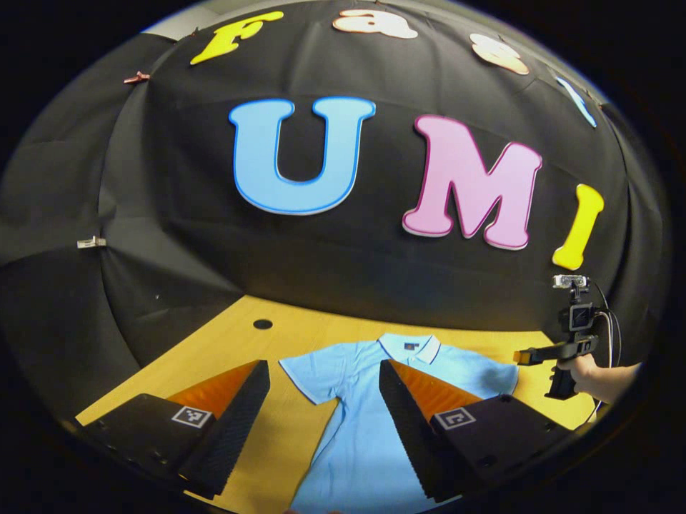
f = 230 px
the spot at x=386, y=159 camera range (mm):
428
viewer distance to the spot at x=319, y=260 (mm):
547
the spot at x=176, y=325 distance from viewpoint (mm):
539
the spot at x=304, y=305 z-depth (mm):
653
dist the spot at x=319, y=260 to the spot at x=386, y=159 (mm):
300
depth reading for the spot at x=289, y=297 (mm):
644
